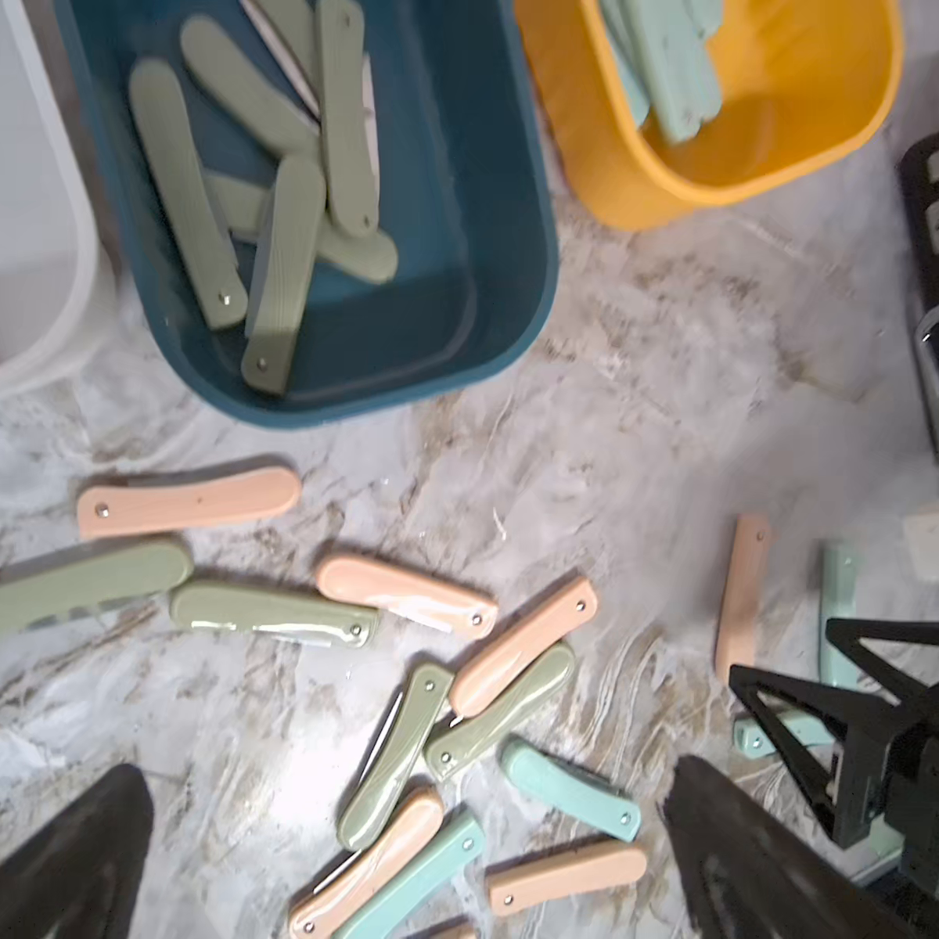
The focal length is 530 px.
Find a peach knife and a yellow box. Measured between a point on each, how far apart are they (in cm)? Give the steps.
Peach knife: pixel (258, 494), depth ≈ 25.0 cm
Yellow box: pixel (806, 60), depth ≈ 27.9 cm
Offset in the image plane ≈ 35.4 cm
Depth offset = 27.9 − 25.0 = 2.9 cm
Distance = √(offset in the image plane² + depth offset²) = √(35.4² + 2.9²) = 35.5 cm
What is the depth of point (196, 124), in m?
0.236
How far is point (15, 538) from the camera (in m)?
0.236
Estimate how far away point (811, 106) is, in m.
0.278
